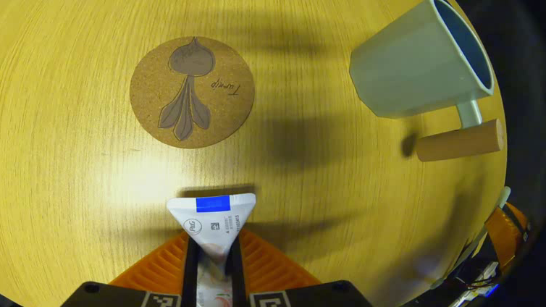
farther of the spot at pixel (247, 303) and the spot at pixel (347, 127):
The spot at pixel (347, 127)
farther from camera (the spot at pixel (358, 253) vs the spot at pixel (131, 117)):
The spot at pixel (358, 253)
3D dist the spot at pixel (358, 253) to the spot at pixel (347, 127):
13 centimeters
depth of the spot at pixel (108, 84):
13 centimeters
